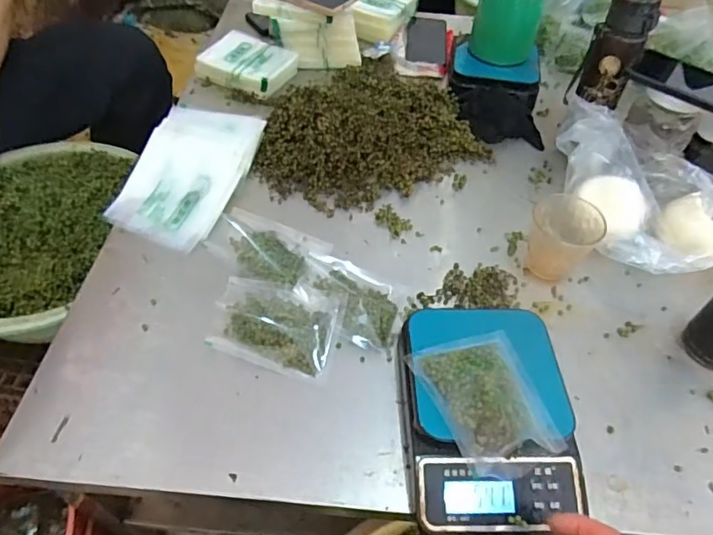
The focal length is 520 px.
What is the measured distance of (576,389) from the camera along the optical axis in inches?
21.88

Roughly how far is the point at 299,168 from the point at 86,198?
315 millimetres

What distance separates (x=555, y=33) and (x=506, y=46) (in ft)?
0.553

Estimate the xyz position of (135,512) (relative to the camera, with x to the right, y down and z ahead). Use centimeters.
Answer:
(-28.5, 31.6, 67.1)

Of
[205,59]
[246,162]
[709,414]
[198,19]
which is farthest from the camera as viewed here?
[198,19]

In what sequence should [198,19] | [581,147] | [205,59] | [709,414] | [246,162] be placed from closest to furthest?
[709,414], [581,147], [246,162], [205,59], [198,19]

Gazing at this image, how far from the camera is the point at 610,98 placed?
2.474ft

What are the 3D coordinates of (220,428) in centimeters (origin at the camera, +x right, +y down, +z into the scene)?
(-13.3, 15.8, 50.9)

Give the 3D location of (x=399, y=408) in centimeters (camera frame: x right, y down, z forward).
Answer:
(4.4, 14.5, 53.3)

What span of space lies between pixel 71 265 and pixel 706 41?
3.571ft

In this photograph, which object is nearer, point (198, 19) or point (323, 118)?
point (323, 118)

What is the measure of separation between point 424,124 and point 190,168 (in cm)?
35.3

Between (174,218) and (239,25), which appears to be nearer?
(174,218)

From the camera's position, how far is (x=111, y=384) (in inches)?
20.97

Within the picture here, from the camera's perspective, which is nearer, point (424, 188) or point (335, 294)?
point (335, 294)

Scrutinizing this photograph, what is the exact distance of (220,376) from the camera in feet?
1.789

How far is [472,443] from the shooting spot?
439 mm

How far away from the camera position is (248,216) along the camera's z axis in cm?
66.8

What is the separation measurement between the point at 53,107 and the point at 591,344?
943 millimetres

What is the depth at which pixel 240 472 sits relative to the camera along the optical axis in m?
0.484

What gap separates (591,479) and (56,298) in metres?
0.675

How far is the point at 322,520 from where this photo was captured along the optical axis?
26.68 inches

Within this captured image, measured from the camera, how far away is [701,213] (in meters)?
0.648
